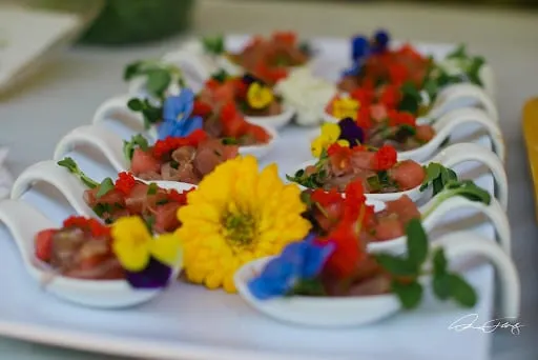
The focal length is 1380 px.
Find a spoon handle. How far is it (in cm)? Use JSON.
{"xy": [495, 258], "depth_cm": 60.1}
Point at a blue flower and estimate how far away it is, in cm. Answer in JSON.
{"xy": [290, 268], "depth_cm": 58.0}
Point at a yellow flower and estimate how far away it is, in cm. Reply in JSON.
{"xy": [238, 221], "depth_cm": 62.5}
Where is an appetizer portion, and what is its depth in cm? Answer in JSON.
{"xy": [351, 258], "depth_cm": 59.1}
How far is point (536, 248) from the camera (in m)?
0.713
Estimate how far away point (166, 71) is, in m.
0.883
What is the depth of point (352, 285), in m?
0.595
